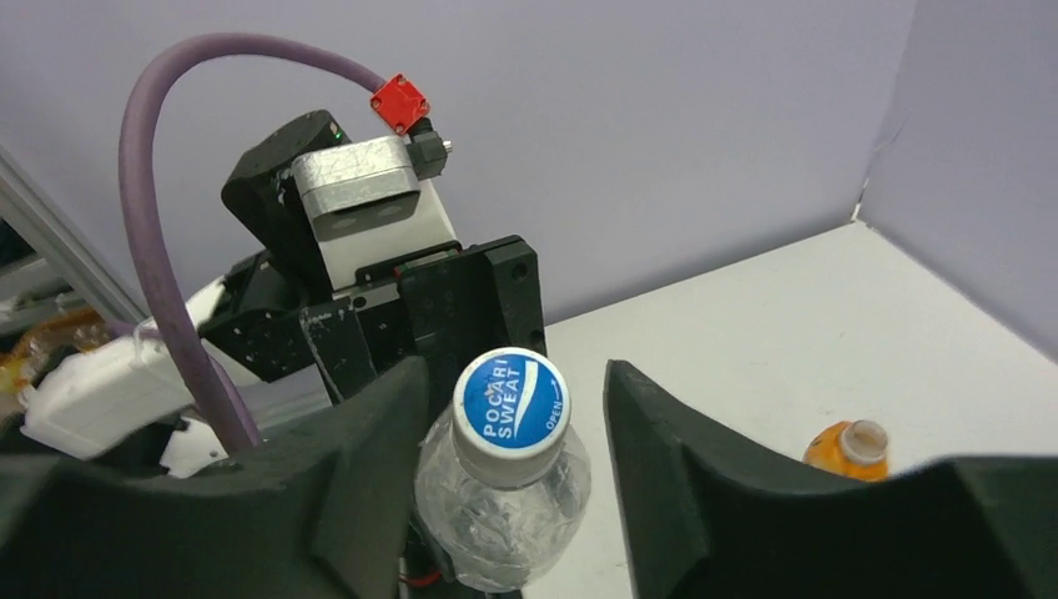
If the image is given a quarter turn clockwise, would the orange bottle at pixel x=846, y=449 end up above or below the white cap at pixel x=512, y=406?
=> below
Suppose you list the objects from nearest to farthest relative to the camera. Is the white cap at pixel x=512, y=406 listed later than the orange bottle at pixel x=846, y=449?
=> no
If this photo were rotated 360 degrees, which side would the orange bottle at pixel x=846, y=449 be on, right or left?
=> right
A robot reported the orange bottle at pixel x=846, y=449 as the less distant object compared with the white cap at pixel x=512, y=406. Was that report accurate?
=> no
